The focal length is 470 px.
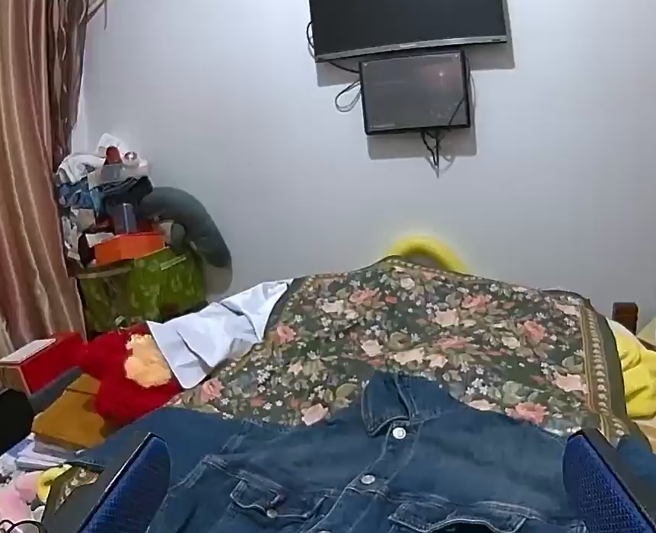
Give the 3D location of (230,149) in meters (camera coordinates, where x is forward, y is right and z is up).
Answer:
(2.018, -0.435, 0.521)

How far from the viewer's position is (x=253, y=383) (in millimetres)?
799

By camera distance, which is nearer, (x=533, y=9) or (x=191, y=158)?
(x=533, y=9)

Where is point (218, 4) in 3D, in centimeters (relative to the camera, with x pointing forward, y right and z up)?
(186.1, -51.4, 119.3)

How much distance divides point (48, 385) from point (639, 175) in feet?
7.023

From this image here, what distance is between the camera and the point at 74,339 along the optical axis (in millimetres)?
1329

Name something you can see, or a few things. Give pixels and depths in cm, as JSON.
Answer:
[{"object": "yellow blanket", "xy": [642, 368], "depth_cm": 63.5}]

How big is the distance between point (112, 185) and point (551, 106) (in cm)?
182.3

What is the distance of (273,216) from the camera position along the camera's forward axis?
80.07 inches

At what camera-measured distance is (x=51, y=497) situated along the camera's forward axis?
1.692ft

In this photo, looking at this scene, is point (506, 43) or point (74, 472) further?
point (506, 43)

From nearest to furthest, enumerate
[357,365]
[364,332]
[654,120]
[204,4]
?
[357,365], [364,332], [654,120], [204,4]

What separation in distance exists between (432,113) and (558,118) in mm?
478

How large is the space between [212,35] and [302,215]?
0.944 meters

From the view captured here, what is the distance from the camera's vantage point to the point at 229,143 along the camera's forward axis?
6.599 feet

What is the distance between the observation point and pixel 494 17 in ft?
4.796

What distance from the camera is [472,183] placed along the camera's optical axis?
1.715 meters

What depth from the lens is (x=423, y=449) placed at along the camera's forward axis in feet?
1.782
